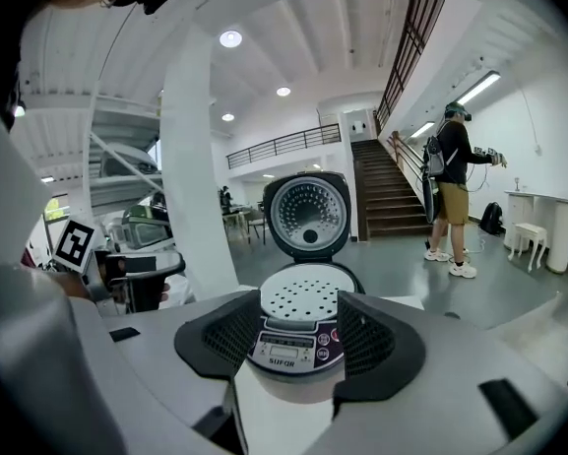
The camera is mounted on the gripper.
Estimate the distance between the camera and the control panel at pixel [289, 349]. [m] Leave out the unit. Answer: 0.18
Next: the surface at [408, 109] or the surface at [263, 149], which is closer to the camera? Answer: surface at [408, 109]
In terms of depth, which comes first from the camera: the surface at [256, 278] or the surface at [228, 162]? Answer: surface at [256, 278]
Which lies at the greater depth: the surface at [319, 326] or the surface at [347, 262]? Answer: surface at [347, 262]
